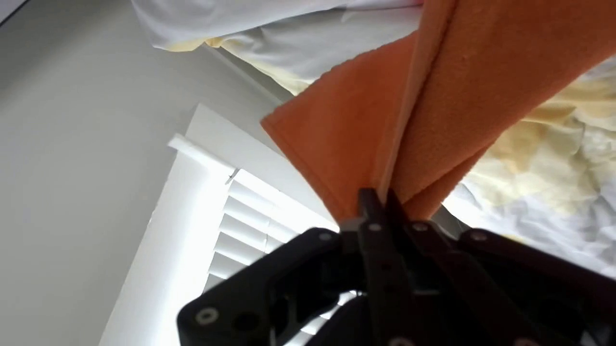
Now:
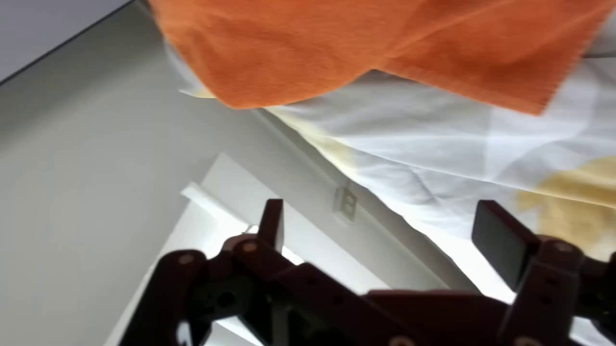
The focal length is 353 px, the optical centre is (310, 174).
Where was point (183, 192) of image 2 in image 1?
[169, 144]
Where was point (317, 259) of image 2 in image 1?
[300, 195]
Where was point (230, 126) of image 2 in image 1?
[204, 76]
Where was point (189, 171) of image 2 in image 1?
[170, 123]
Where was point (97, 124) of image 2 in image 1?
[75, 84]
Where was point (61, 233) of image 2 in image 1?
[63, 190]
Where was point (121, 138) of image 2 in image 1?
[101, 96]
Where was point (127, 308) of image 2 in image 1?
[135, 250]
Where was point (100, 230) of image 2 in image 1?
[98, 185]
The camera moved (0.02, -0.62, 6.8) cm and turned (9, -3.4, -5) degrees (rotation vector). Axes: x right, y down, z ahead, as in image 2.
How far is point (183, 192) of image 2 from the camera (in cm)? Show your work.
Match in image 1: (169, 144)
Lens distortion: small
Corrected for the turn = (169, 144) rotated by (-9, 3.4, 5) degrees = (194, 189)
Parallax in x = 194 - 183 = 11 px
Pixels from centre = 194 - 310 = -116 px
Depth = (focal length * move right - pixels from centre * move ahead) / parallax = (353 * 0.02 - (-116) * 6.8) / 11 = (7.06 - (-788.8)) / 11 = 795.86 / 11 = 72.4 cm
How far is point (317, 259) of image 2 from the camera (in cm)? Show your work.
Match in image 1: (300, 195)
Lens distortion: small
Corrected for the turn = (300, 195) rotated by (-9, 3.4, 5) degrees = (317, 252)
Parallax in y = 252 - 259 = -7 px, too small to triangulate
Depth by eye ~ 92.6 cm
